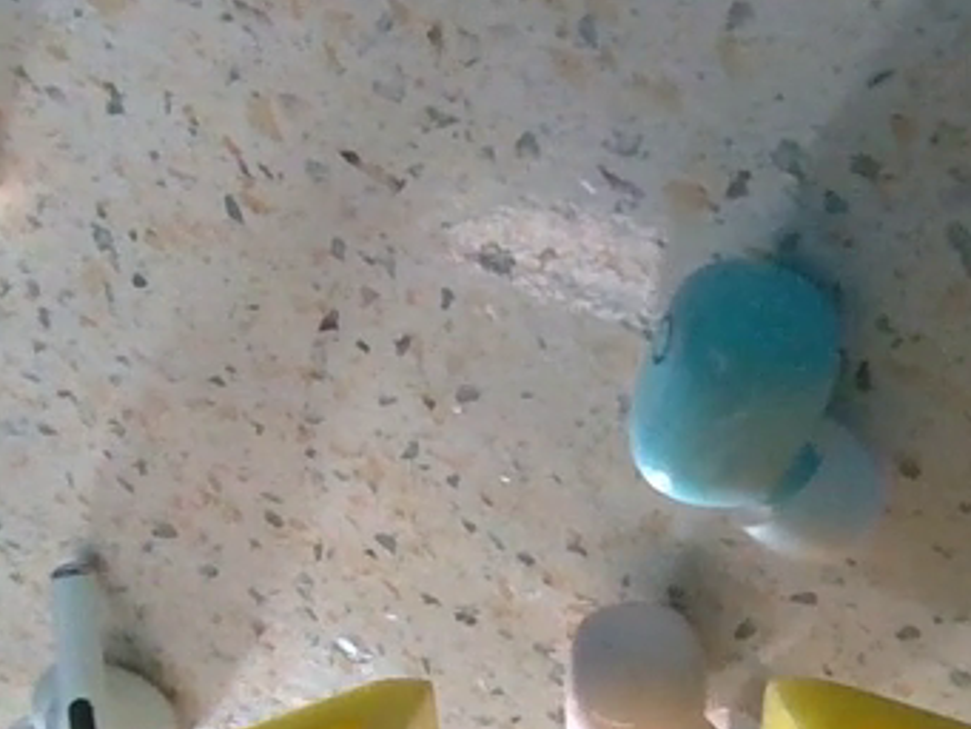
**Question:** Does the light blue earbud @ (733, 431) need to be pushed right or left to be horizontally centred in the photo?
**Answer:** Left

**Question:** In terms of width, is the light blue earbud larger than 1.4 inches?
**Answer:** Nope

